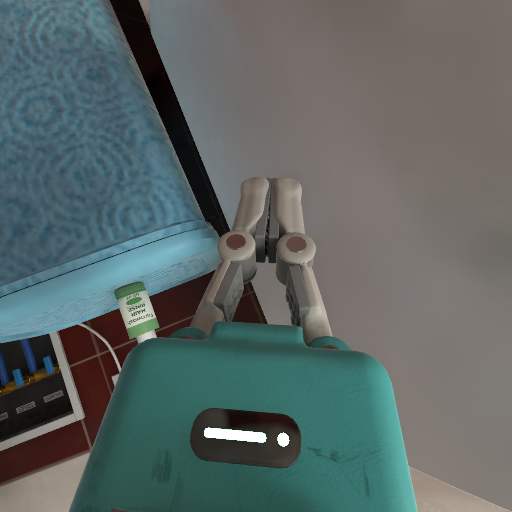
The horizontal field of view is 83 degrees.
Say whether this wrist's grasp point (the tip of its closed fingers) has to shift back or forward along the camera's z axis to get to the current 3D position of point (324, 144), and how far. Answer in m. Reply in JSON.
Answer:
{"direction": "forward", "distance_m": 0.041}

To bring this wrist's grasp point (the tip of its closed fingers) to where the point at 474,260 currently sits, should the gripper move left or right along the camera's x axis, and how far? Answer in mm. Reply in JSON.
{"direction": "right", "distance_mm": 81}

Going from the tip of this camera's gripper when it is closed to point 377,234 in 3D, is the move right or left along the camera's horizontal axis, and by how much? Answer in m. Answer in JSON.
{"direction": "right", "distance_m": 0.056}

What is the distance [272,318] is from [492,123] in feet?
0.776

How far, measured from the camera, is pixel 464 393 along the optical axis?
132 mm

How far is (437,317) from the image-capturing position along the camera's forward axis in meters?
0.133

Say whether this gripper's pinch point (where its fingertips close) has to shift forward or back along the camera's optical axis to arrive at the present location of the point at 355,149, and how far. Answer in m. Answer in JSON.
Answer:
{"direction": "forward", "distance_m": 0.025}

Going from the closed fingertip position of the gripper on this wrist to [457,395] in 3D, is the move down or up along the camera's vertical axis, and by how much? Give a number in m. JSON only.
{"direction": "down", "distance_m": 0.085}

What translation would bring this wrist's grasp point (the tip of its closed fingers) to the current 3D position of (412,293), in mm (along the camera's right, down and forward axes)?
(70, 38, 22)

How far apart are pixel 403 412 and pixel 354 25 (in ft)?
0.662

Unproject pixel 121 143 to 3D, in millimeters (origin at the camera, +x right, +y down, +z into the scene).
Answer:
(-162, -136, 346)

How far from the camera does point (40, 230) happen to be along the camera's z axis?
1.045 feet

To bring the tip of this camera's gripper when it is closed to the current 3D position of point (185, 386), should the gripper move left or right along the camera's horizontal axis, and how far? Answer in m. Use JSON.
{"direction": "left", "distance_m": 0.019}

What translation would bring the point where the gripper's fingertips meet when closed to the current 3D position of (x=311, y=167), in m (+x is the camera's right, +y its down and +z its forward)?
(0.028, -0.034, 0.054)

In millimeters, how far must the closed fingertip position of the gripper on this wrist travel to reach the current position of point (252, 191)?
11

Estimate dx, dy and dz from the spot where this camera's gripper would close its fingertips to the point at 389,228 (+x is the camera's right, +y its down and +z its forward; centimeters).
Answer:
(5.9, 0.6, 2.2)

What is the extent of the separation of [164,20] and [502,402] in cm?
40.6

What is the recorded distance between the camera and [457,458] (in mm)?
146

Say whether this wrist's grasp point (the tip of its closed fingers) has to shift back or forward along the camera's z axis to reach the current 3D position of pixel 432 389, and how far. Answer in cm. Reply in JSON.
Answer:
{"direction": "forward", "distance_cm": 2.8}

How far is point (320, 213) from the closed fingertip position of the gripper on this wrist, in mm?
69
